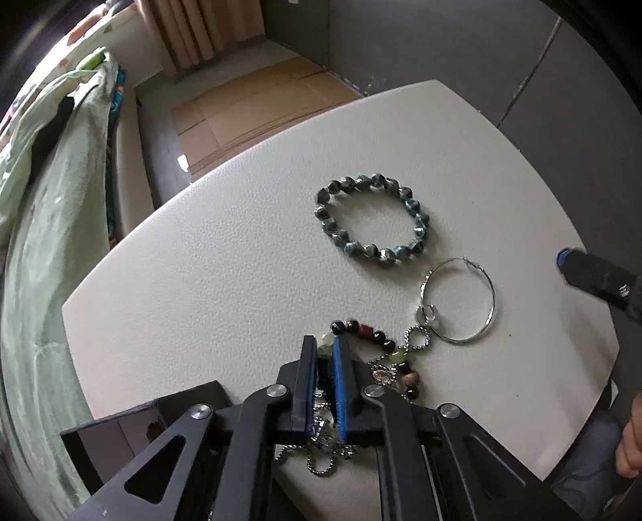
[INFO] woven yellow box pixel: not visible
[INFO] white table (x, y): (225, 257)
